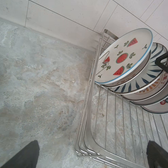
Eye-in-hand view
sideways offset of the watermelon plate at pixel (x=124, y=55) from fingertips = Right 9.9cm.
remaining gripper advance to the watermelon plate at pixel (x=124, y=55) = 27.3cm.
